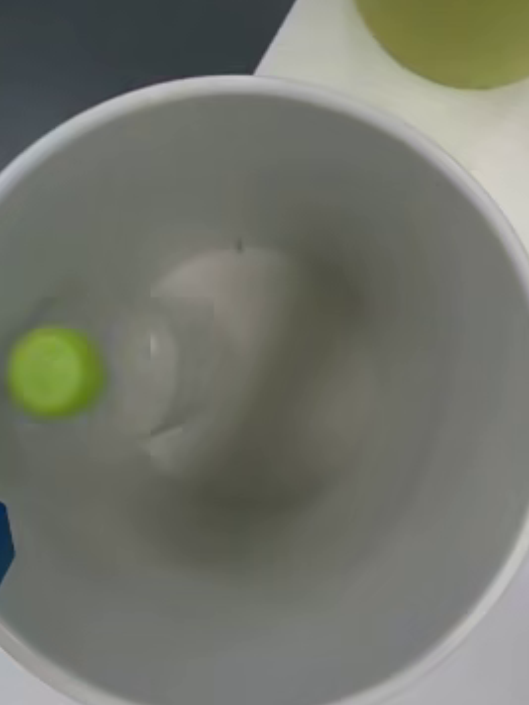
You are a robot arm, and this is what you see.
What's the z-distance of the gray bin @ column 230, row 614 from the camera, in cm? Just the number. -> 32.0
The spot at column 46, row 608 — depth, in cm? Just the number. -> 26.7
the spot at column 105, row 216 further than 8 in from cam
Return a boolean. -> true
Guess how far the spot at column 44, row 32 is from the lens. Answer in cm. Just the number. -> 122.7
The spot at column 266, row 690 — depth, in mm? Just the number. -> 264
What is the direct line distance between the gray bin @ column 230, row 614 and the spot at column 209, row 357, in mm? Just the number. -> 189
